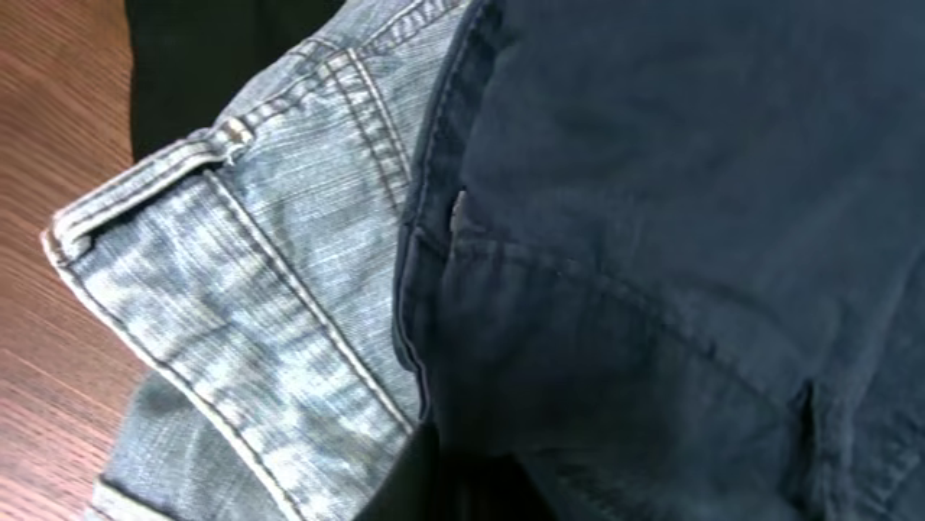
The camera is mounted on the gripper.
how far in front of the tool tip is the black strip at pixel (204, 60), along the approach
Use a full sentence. The approach-axis offset between the TCP and the black strip at pixel (204, 60) is 13.1 cm.
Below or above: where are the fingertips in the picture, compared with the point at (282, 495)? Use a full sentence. The fingertips appear above the point at (282, 495) in the picture.
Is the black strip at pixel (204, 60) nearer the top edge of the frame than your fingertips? Yes.
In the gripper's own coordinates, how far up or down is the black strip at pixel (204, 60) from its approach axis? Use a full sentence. The up/down offset of the black strip at pixel (204, 60) from the tool axis, in the tool frame, is 6.3 cm up.
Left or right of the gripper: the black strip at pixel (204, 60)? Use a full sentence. To bring the tool in line with the black strip at pixel (204, 60), nudge it left.
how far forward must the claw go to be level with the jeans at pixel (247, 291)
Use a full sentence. The jeans at pixel (247, 291) lies ahead of the gripper tips, along the gripper axis, by 6.1 cm.
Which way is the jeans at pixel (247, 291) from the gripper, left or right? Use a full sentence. For alignment with the jeans at pixel (247, 291), the direction of travel is left.
